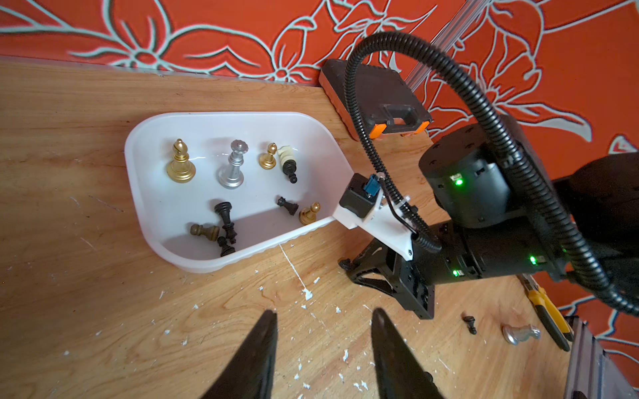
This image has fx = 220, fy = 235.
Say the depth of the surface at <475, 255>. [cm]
About 20cm.
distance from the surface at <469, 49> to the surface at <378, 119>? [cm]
About 40cm.
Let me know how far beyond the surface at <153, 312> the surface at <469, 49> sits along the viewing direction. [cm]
About 41cm.
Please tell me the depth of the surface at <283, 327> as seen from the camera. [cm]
About 25cm.
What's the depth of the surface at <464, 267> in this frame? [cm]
About 21cm.
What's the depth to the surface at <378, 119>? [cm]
About 46cm.
